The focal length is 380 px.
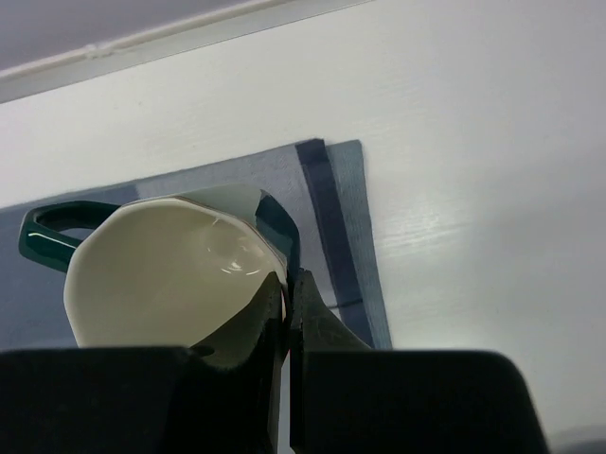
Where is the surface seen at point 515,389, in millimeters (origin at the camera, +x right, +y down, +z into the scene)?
(18, 14, 32)

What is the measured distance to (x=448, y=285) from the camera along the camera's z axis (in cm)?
30.3

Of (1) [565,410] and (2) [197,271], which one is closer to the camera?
(2) [197,271]

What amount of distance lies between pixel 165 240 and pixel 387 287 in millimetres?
201

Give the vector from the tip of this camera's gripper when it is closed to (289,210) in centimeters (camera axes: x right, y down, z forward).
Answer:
(-0.8, -3.6, 17.5)

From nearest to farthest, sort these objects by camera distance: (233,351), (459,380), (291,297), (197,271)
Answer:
(459,380) < (233,351) < (291,297) < (197,271)

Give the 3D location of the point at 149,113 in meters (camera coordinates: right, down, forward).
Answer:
(-0.148, -0.111, 0.352)

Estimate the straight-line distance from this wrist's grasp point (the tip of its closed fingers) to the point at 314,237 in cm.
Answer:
17.2

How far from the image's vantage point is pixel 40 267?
0.358 m

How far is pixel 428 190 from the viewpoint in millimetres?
309

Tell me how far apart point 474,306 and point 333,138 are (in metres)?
0.181

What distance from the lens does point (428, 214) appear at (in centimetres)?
30.8

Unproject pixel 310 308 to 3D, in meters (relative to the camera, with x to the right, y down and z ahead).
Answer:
(0.001, 0.021, 0.101)

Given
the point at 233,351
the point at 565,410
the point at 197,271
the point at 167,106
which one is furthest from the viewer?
the point at 167,106

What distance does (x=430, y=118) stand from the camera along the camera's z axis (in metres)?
0.312

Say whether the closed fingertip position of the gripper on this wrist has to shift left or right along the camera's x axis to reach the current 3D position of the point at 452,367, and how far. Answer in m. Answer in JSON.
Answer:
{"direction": "right", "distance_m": 0.018}

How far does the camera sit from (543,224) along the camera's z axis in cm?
29.5

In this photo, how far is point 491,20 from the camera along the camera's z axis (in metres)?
0.309

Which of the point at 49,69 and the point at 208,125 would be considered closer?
the point at 208,125

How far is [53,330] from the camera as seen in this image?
35.2cm

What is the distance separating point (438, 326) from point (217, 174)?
0.229 m

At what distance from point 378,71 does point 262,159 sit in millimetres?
125

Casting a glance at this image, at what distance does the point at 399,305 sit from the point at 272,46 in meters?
0.254

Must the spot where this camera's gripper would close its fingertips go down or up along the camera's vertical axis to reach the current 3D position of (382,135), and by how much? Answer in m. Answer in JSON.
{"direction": "up", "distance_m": 0.099}

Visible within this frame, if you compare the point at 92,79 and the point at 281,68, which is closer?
the point at 281,68

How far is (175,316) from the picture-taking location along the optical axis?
6.52 inches

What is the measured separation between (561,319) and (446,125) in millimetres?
179
